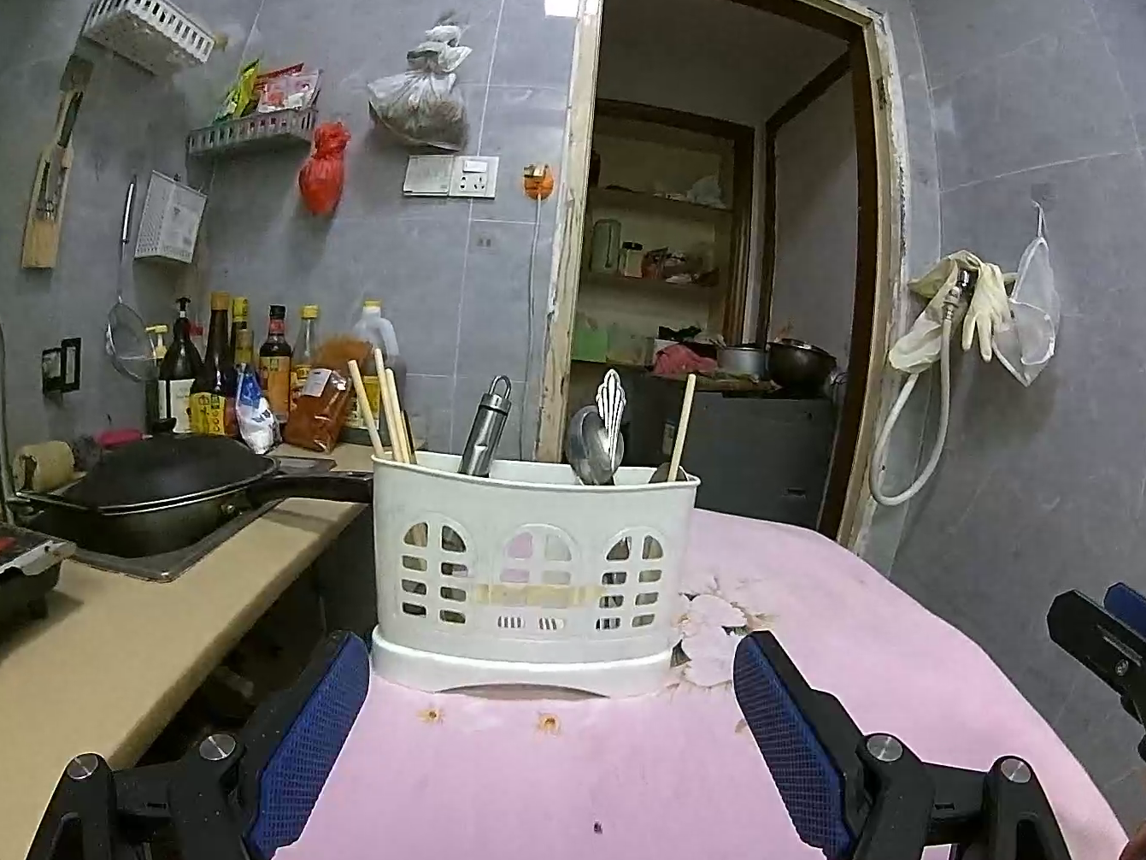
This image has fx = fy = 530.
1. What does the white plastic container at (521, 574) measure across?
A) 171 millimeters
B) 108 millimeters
A) 171 millimeters
